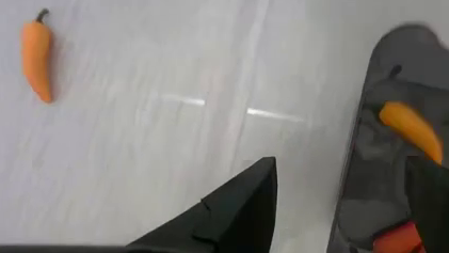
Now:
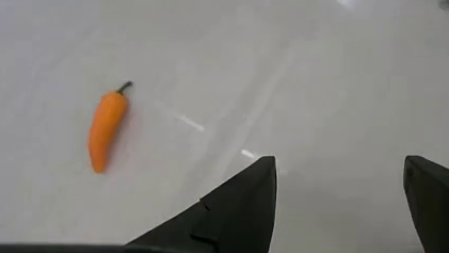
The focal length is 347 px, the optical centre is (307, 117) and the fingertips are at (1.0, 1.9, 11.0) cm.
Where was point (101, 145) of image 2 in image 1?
[40, 77]
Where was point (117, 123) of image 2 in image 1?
[48, 54]
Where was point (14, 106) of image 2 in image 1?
out of view
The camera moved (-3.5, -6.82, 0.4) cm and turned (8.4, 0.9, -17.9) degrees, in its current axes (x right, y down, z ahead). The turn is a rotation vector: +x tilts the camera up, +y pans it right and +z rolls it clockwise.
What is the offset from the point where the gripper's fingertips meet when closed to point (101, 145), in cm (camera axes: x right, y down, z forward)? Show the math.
In image 1: (40, 77)
Lens distortion: small
With the camera's turn undone = (40, 77) rotated by (-8.4, -0.9, 17.9) degrees = (55, 47)
Shift in y = 47 − 145 = -98 px
Pixels from centre = 47 − 117 = -70 px
Depth = (focal length × move down − pixels from centre × move ahead) ÷ shift = (347 × (-6.82) − (-70) × 0.4) ÷ (-98) = (-2366.54 − (-28)) ÷ (-98) = -2338.54 ÷ (-98) = 23.9 cm
Right of the camera = (x − centre x) × depth ÷ focal length = (101 − 307) × 23.9 ÷ 347 = -14.2 cm
Down from the camera = (y − centre y) × depth ÷ focal length = (145 − 117) × 23.9 ÷ 347 = 1.9 cm
From the fingertips = (right, down, depth) − fingertips = (-14.2, 1.9, 23.9) − (1.0, 1.9, 11.0) = (-15.2, 0.0, 12.9) cm
Would the fingertips close on that exact spot? no
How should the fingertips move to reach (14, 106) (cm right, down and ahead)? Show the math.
In image 1: out of view, so can't triangulate
Estimated depth ≈ 23.9 cm
Right of the camera ≈ -20.5 cm
Down from the camera ≈ -0.8 cm
From the fingertips = (right, down, depth) − fingertips = (-20.5, -0.8, 23.9) − (1.0, 1.9, 11.0) = (-21.5, -2.7, 12.9) cm
Would the fingertips close on that exact spot? no
